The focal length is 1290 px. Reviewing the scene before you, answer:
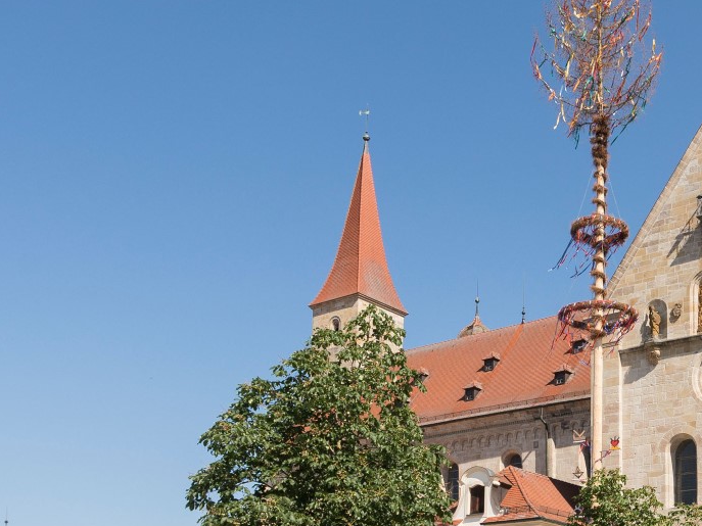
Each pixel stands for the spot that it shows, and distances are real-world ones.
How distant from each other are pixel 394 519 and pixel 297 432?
1.92 m

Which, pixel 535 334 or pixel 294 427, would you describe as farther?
pixel 535 334

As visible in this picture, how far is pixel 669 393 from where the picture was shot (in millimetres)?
41899

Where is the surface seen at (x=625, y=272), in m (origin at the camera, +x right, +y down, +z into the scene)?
(9.61, 0.33, 44.55)

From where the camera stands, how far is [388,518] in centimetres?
1739

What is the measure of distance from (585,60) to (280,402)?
30142mm

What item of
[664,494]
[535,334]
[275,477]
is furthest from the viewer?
[535,334]

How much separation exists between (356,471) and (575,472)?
3296 cm

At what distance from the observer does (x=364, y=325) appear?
19.2 metres

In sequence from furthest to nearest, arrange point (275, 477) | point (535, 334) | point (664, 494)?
point (535, 334) > point (664, 494) > point (275, 477)

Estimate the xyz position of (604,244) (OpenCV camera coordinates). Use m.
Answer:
(8.85, -0.63, 44.53)

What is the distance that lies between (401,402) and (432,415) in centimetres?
3845

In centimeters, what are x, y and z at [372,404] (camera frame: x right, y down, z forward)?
(33, 203, 1863)

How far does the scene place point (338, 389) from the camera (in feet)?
59.9

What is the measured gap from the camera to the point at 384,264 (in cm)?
6598

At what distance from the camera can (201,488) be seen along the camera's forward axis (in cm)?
1835

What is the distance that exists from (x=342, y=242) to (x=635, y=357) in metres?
25.6

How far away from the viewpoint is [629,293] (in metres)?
44.1

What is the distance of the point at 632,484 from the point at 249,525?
26.1 metres

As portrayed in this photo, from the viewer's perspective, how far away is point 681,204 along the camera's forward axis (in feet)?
143

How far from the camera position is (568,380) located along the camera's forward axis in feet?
170

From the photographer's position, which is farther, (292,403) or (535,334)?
(535,334)
